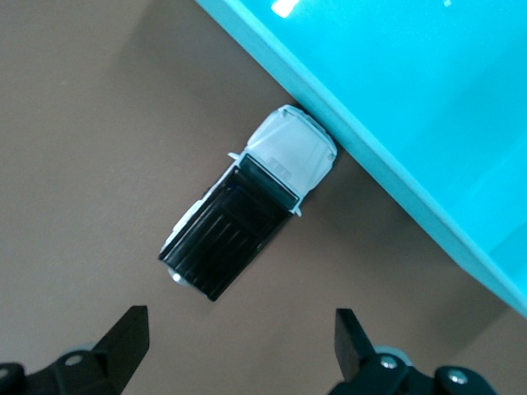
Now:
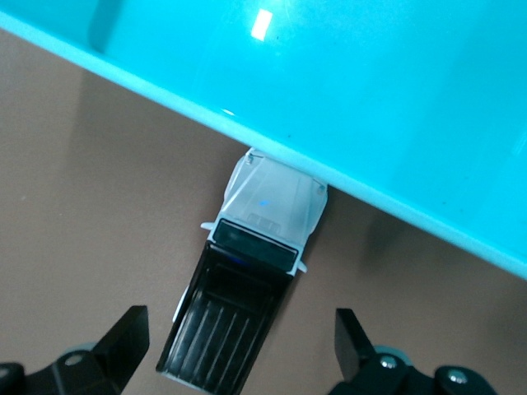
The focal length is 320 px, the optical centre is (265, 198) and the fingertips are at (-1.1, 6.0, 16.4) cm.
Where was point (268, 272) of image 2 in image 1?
[275, 206]
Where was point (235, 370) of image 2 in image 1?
[223, 274]
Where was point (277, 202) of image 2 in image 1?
[295, 154]
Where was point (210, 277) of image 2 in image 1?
[228, 195]
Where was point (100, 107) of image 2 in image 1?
[162, 26]
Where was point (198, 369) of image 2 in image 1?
[194, 267]
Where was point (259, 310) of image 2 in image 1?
[258, 233]
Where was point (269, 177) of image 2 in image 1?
[295, 132]
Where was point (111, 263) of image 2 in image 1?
[127, 167]
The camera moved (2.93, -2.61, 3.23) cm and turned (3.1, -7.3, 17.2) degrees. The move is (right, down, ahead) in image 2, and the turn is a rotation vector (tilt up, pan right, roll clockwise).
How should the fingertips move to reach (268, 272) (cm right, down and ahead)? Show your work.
Same point in image 1: (275, 206)
Lens distortion: small
Without the rotation = (275, 206) rotated by (-3.1, 7.3, -17.2) degrees = (320, 214)
Disparity in y = 214 - 272 = -58 px
Pixels from centre = 214 - 198 = 16 px
Depth = (focal length · move down - pixels from centre · move ahead) / disparity = (320 · (-2.61) - 16 · 3.23) / (-58) = (-835.2 - 51.68) / (-58) = -886.88 / (-58) = 15.3 cm
Right of the camera = (x - centre x) · depth / focal length = (268 - 265) · 15.3 / 320 = 0.1 cm
Down from the camera = (y - centre y) · depth / focal length = (272 - 198) · 15.3 / 320 = 3.5 cm
Offset = (right, down, depth) - fingertips = (0.1, 3.5, 15.3) - (-1.1, 6.0, 16.4) = (1.2, -2.5, -1.1) cm
Would the fingertips close on that exact spot? no
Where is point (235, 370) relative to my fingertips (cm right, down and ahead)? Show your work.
Same point in image 1: (223, 274)
Lens distortion: small
Without the rotation = (223, 274) rotated by (-3.1, 7.3, -17.2) degrees = (290, 295)
Disparity in y = 295 - 370 = -75 px
Pixels from centre = 295 - 198 = 97 px
Depth = (focal length · move down - pixels from centre · move ahead) / disparity = (320 · (-2.61) - 97 · 3.23) / (-75) = (-835.2 - 313.31) / (-75) = -1148.51 / (-75) = 15.3 cm
Right of the camera = (x - centre x) · depth / focal length = (235 - 265) · 15.3 / 320 = -1.4 cm
Down from the camera = (y - centre y) · depth / focal length = (370 - 198) · 15.3 / 320 = 8.2 cm
Offset = (right, down, depth) - fingertips = (-1.4, 8.2, 15.3) - (-1.1, 6.0, 16.4) = (-0.3, 2.2, -1.1) cm
Would the fingertips close on that exact spot? no
